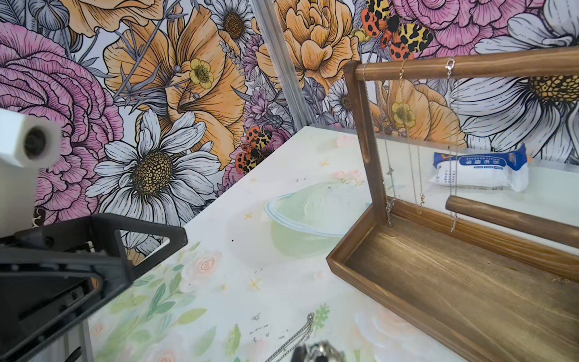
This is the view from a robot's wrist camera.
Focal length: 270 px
Looking through the camera, the spot at (44, 45) is about 531 millimeters away.
A straight line from the spot at (290, 199) to the spot at (233, 0) would be 485 millimeters long.
The distance of the spot at (320, 333) from the spot at (44, 45) is about 658 millimeters.
In this image, the depth of the spot at (340, 32) is roughly 626 millimeters.
Between the spot at (233, 0) and the spot at (290, 199), the one more in the foreground is the spot at (290, 199).
